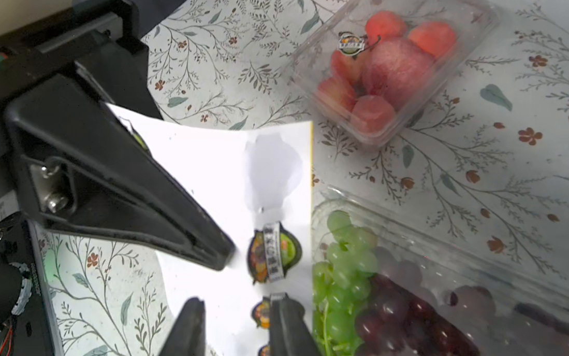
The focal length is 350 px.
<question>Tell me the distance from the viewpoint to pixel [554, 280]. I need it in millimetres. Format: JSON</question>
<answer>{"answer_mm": 296}</answer>
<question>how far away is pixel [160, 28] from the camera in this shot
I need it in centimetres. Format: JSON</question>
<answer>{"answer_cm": 55.0}</answer>
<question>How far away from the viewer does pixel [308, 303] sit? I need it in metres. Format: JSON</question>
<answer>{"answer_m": 0.118}</answer>
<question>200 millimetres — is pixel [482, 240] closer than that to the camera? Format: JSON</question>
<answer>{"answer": false}</answer>
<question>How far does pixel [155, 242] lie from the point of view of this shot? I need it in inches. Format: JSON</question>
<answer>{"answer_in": 4.9}</answer>
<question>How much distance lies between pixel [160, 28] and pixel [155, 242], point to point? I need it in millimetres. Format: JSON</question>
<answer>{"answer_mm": 526}</answer>
